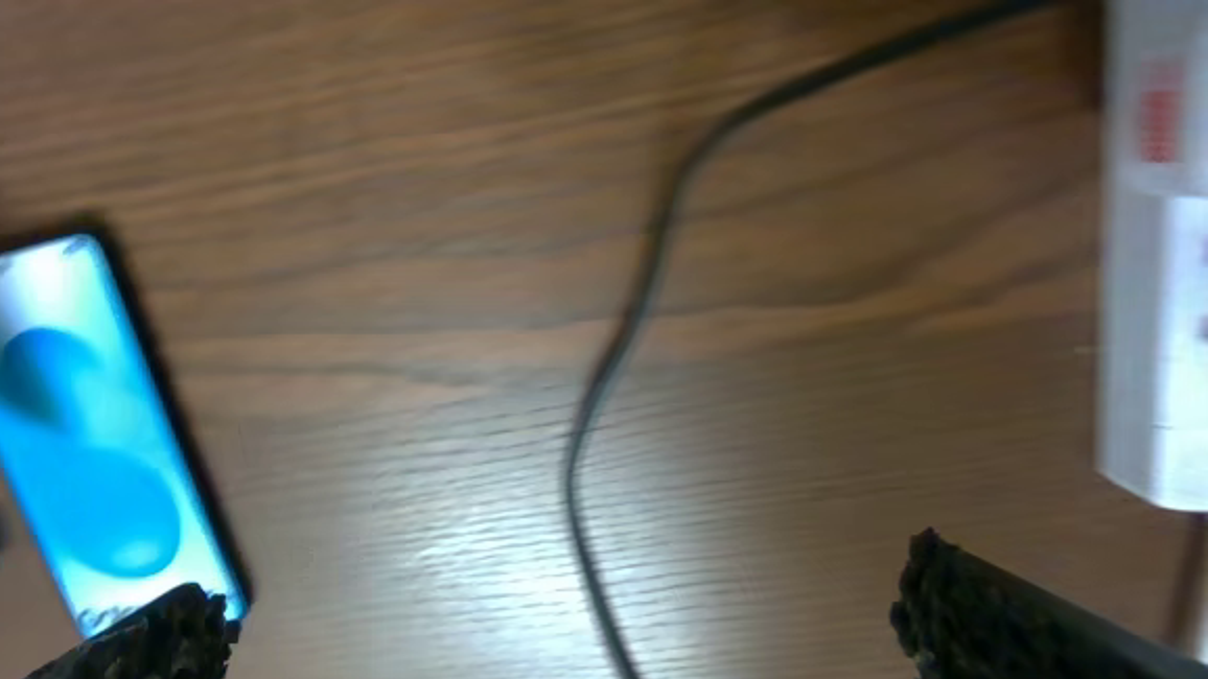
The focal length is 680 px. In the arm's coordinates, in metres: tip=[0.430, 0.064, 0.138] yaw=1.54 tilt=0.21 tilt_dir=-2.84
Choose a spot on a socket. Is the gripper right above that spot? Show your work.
Socket: pixel (1152, 249)
Spot straight below the gripper: (563, 377)
Offset right in the image ≈ 0.169 m
Offset up in the image ≈ 0.046 m
Image right, in the arm's axes = (cos(yaw), sin(yaw)) = (cos(1.54), sin(1.54)) = (0.031, 1.000)
Image up, in the arm's axes = (-sin(yaw), cos(yaw)) = (-1.000, 0.031)
Move = offset right * image right + offset up * image up = 0.169 * (0.031, 1.000) + 0.046 * (-1.000, 0.031) = (-0.041, 0.170) m
Goal = tip + move = (0.430, 0.064) + (-0.041, 0.170) = (0.389, 0.234) m
Distance to move = sqrt((-0.041)^2 + 0.170^2) = 0.175 m
Lined up (within 0.02 m)? 0.175 >= 0.02, so no
